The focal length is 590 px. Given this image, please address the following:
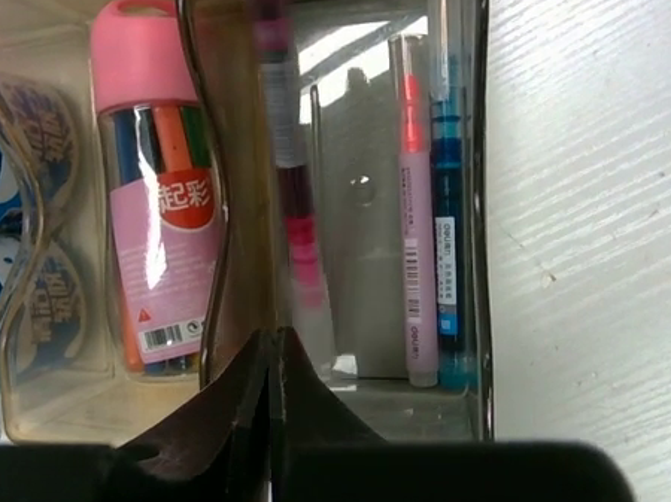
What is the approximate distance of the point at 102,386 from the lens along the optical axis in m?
0.227

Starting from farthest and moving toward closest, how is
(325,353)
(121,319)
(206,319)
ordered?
(325,353) > (121,319) > (206,319)

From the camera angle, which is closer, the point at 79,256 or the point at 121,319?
the point at 121,319

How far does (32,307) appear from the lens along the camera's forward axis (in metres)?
0.204

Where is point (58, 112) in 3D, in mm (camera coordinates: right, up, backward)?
(-111, 56, -229)

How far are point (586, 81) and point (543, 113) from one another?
0.053 ft

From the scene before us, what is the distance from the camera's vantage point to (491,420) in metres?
0.203

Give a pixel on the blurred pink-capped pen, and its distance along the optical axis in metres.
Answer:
[291,172], 0.198 metres

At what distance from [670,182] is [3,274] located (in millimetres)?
229

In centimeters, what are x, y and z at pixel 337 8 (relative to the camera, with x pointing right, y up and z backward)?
(0.1, 8.6, -21.1)

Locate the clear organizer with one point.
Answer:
[474, 201]

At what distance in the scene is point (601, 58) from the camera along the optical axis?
0.635 ft

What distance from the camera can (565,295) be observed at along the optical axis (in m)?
0.202

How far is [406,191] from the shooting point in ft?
0.656

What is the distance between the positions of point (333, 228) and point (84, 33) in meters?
0.129

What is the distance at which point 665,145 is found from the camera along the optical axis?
191 mm

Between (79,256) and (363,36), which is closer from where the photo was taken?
(363,36)

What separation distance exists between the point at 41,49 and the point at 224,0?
0.088m

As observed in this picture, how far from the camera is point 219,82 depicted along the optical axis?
0.177 meters
